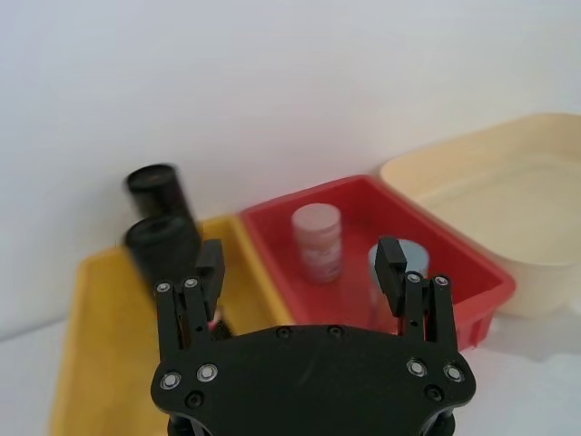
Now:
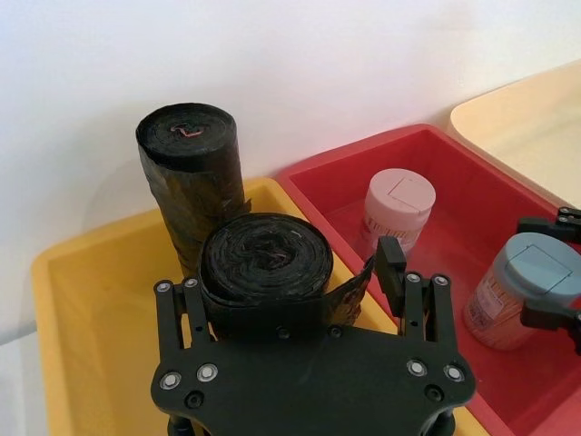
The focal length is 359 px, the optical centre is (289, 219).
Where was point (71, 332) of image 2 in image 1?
[93, 303]
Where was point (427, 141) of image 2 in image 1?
[365, 187]
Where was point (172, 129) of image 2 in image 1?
[143, 178]
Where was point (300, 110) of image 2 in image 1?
[249, 168]
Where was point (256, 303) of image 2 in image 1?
[143, 244]
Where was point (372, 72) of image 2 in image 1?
[303, 141]
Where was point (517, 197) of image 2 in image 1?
[417, 222]
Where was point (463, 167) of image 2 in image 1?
[387, 204]
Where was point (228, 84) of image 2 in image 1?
[192, 155]
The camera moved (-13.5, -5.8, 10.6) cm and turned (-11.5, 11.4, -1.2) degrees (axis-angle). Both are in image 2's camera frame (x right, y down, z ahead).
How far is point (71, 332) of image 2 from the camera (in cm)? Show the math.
Same point in image 1: (93, 303)
Lens distortion: small
Corrected for the turn = (93, 303) rotated by (11.5, -11.4, 1.2) degrees = (-6, 230)
Parallax in y = 230 − 332 = -102 px
Pixels from centre = 230 − 219 = 11 px
Depth = (focal length × move down − pixels from centre × move ahead) ÷ parallax = (359 × (-5.8) − 11 × 10.6) ÷ (-102) = (-2082.2 − 116.6) ÷ (-102) = -2198.8 ÷ (-102) = 21.6 cm
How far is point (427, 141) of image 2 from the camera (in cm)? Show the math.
Same point in image 1: (365, 187)
Lens distortion: small
Corrected for the turn = (365, 187) rotated by (11.5, -11.4, 1.2) degrees = (295, 114)
Parallax in x = 295 − 427 = -132 px
Pixels from centre = 295 − 289 = 6 px
Depth = (focal length × move right − pixels from centre × move ahead) ÷ parallax = (359 × (-13.5) − 6 × 10.6) ÷ (-132) = (-4846.5 − 63.6) ÷ (-132) = -4910.1 ÷ (-132) = 37.2 cm
